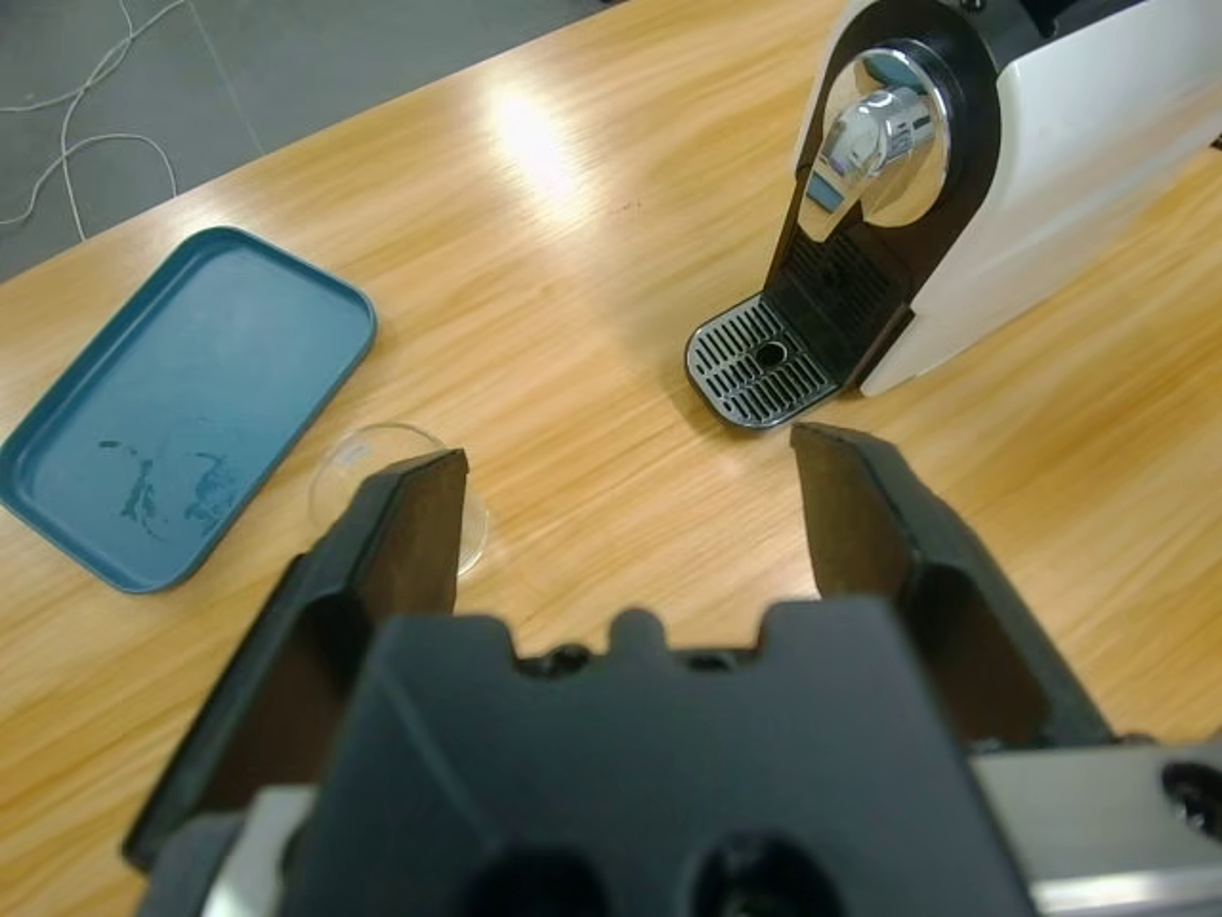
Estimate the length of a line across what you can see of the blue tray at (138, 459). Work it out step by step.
Physical size ≈ 24.2 cm
Edge pixels: (65, 550), (293, 259)
Size in pixels = √((293 - 65)² + (550 - 259)²) = 370 px
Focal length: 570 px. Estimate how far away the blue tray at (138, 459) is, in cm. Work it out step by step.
Distance = focal length · physical size / size in pixels = 570 · 24.2 / 370 = 37.3 cm
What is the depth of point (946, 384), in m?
0.378
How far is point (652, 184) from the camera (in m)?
0.432
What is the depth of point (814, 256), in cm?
30.8
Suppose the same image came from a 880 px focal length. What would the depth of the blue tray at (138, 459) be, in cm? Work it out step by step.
Distance = focal length · physical size / size in pixels = 880 · 24.2 / 370 = 57.6 cm
